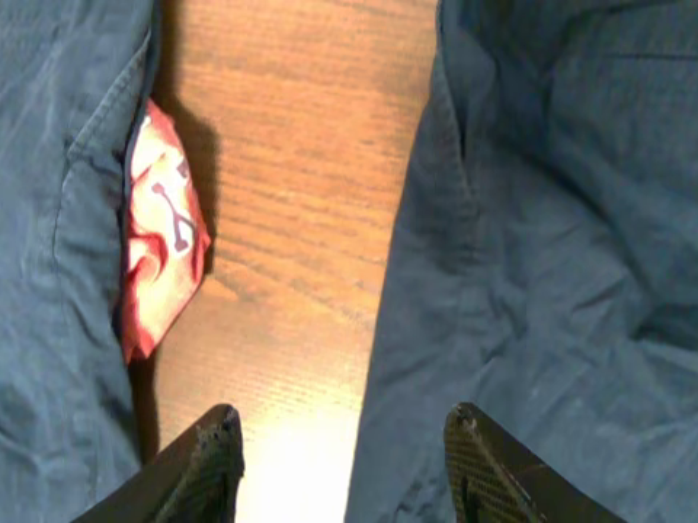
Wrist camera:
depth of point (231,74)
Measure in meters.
Somewhere near 0.301 meters.
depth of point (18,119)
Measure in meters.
Somewhere near 0.263 meters.
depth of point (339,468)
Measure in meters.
Somewhere near 0.268 meters.
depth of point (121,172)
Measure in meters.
Somewhere near 0.257 meters.
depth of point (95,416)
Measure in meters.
Somewhere near 0.260 meters.
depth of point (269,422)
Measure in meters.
Somewhere near 0.276 meters.
